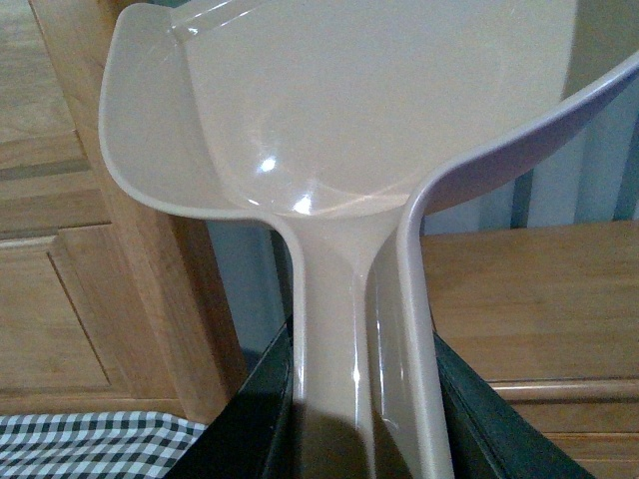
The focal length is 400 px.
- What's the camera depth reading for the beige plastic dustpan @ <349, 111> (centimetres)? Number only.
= 18.2
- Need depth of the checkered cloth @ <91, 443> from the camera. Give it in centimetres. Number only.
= 44.7
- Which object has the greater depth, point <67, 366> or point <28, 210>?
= point <67, 366>
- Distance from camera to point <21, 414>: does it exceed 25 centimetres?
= Yes
